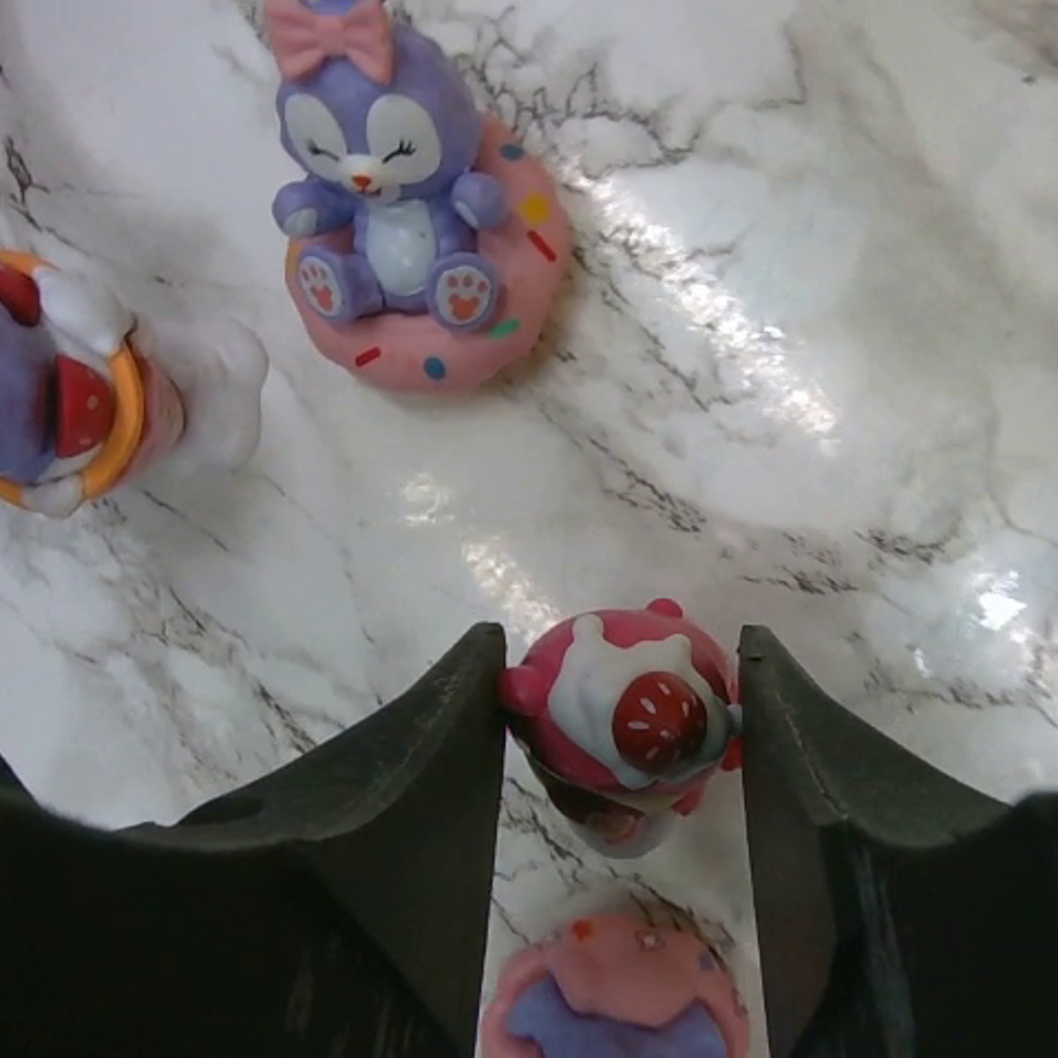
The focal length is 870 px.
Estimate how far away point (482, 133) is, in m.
0.17
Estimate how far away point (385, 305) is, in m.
0.18
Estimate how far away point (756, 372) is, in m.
0.19
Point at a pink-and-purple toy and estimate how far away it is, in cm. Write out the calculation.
Position in the image: (422, 219)
Edges: (276, 198), (552, 186)
Apparent size = sqrt((552 - 276)**2 + (198 - 186)**2) = 276 px
Physical size ~ 5.4 cm
Depth = focal length * physical size / apparent size = 870 * 5.4 / 276 = 17.0 cm
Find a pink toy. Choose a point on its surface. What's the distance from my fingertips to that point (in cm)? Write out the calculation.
Where the fingertips would meet: pixel (626, 647), depth ~ 14.9 cm
Pink toy: pixel (619, 986), depth ~ 17.3 cm
Ahead = object depth - fingertip depth = 17.3 - 14.9 = 2.4 cm
Right of the fingertips ~ -0.3 cm
Down from the fingertips ~ 7.2 cm
Straight-line distance = sqrt(ahead**2 + right**2 + down**2) = sqrt(2.4**2 + (-0.3)**2 + 7.2**2) = 7.6 cm
